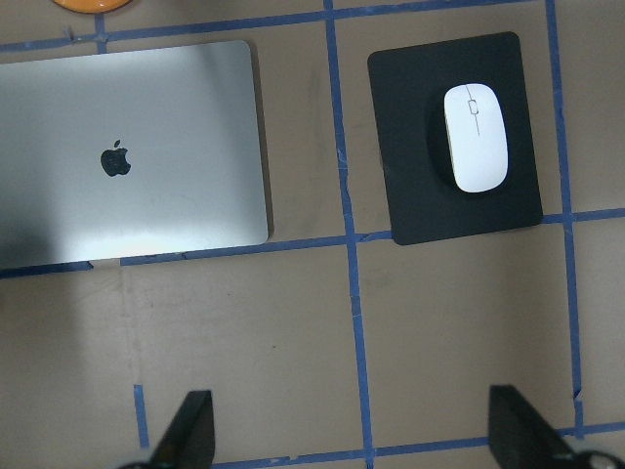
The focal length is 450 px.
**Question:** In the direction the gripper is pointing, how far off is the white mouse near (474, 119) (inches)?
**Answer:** Moving straight along its axis, the tool tip reaches the level of the white mouse near (474, 119) after 12 inches.

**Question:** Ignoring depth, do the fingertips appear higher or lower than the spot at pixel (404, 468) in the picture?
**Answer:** The fingertips are higher in the picture.

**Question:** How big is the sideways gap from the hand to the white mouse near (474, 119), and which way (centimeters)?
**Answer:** For the fingers to line up with the white mouse near (474, 119), the hand should shift 15 centimeters right.

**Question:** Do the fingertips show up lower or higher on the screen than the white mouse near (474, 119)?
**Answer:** The fingertips are lower in the picture.

